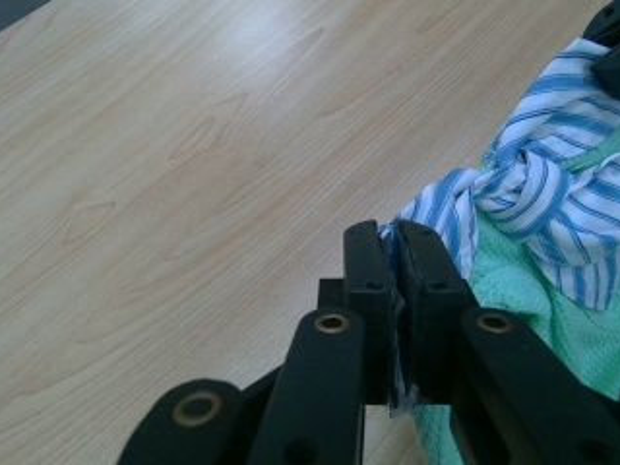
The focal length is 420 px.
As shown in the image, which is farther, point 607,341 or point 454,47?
point 454,47

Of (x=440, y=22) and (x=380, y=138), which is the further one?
(x=440, y=22)

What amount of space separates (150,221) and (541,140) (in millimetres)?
187

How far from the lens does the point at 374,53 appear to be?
26.2 cm

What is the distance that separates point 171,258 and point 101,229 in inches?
1.76

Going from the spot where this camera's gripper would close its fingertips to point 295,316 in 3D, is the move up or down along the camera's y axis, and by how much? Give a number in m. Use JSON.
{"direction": "down", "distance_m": 0.031}

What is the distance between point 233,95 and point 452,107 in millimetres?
131

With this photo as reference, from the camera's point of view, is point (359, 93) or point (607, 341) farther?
point (359, 93)

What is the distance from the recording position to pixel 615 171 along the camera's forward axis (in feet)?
0.417

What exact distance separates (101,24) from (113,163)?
0.415ft

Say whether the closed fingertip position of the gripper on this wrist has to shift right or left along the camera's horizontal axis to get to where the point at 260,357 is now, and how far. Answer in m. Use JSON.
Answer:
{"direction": "left", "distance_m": 0.040}

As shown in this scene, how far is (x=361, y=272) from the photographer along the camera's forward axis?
8.4 centimetres

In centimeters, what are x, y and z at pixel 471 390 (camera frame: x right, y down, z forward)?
(2.7, 2.6, 6.8)

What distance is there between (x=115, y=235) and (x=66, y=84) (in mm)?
125

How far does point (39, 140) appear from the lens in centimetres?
26.4

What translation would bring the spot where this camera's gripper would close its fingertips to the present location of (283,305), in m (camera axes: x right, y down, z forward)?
(-0.030, 0.026, 0.085)

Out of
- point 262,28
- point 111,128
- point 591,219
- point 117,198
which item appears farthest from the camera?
point 262,28

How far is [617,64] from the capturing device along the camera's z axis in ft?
0.319

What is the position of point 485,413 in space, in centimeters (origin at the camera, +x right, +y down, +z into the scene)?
(2.8, 2.9, 6.5)

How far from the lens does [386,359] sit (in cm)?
7.7

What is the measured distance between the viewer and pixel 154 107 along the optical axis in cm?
26.4

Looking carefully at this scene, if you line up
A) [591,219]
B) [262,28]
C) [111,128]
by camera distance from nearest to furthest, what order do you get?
[591,219], [111,128], [262,28]

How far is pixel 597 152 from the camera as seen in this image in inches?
5.18

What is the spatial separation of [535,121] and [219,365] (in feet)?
0.516

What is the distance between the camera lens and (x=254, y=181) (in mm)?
231

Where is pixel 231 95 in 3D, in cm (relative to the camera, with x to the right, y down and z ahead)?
(-4.7, -8.3, 26.1)

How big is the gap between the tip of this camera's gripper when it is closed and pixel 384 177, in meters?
0.116
